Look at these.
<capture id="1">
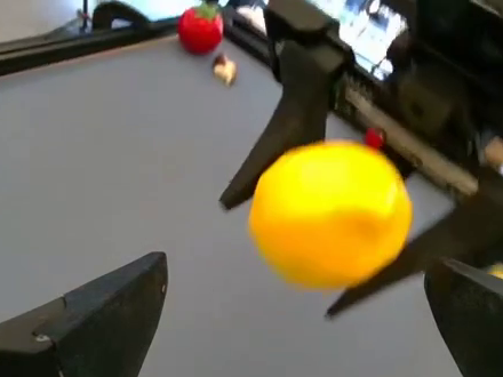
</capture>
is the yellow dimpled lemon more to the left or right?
right
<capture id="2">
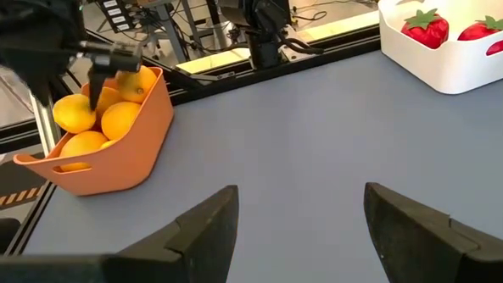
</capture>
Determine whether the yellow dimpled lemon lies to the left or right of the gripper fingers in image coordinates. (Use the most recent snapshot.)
left
